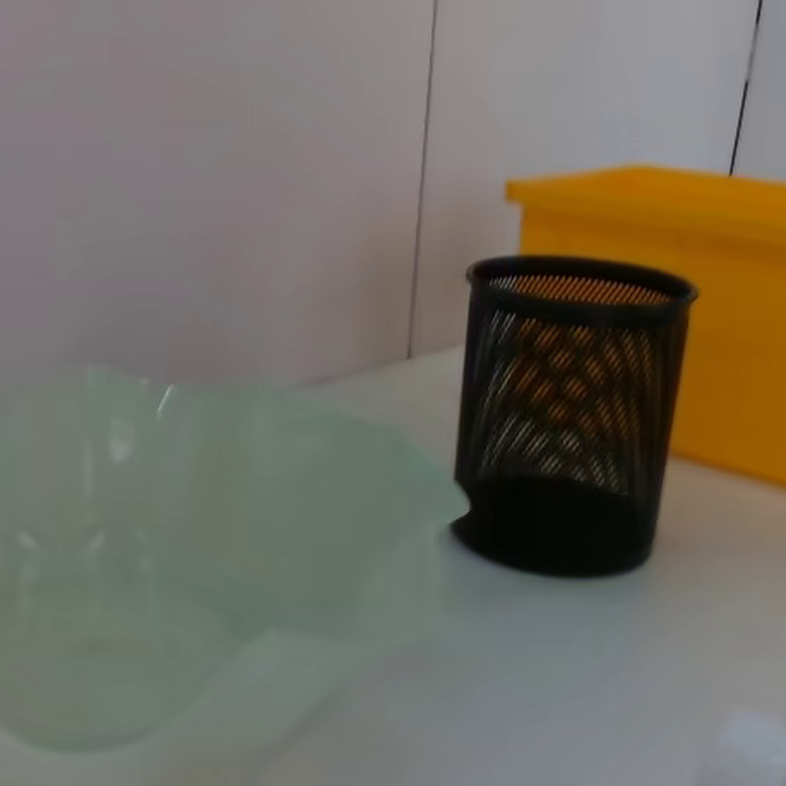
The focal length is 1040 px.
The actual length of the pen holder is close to 5.1 inches.
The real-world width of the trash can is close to 3.0 inches.
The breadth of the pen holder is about 3.0 inches.
